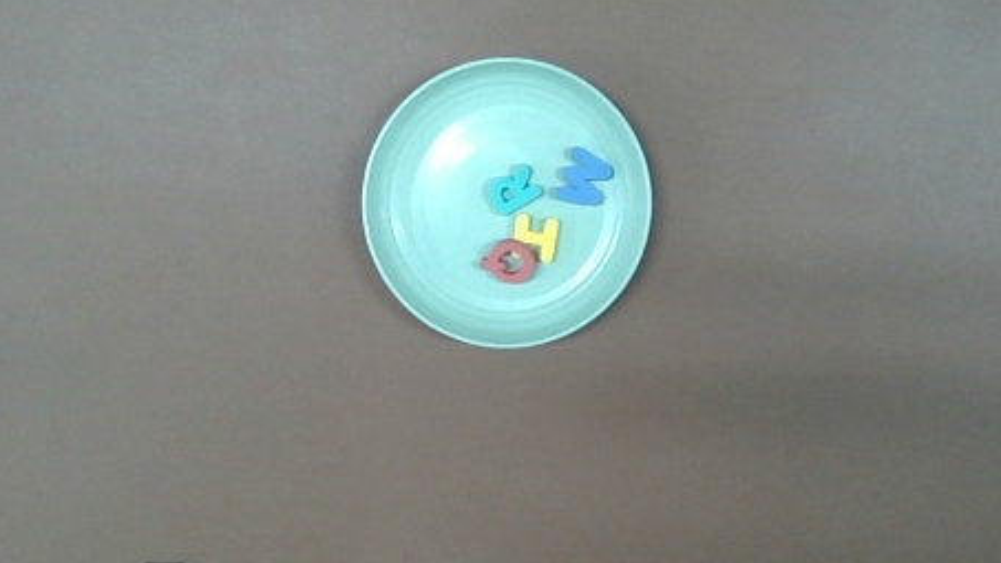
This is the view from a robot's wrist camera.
width of the blue plate near column 504, row 149?
1. 7.8 inches
2. 12.5 inches

1. 7.8 inches

